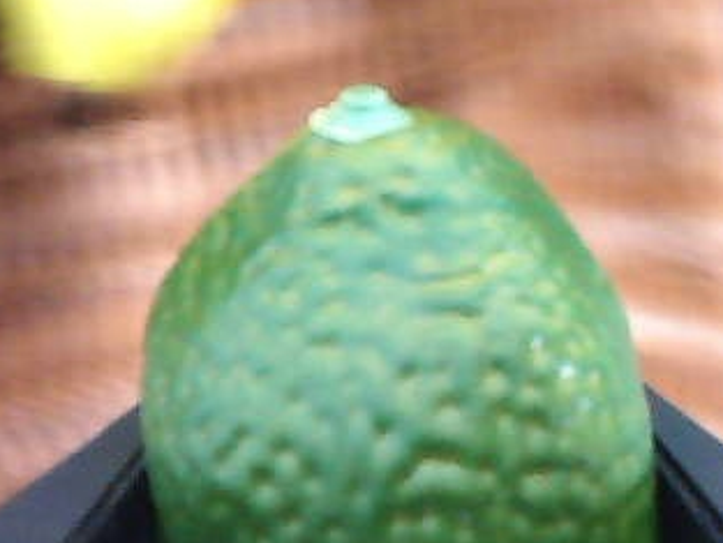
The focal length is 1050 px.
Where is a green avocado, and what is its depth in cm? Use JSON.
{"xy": [398, 435], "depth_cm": 8.6}
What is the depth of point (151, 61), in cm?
15.4
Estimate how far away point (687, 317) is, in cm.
16.3
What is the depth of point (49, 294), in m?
0.191
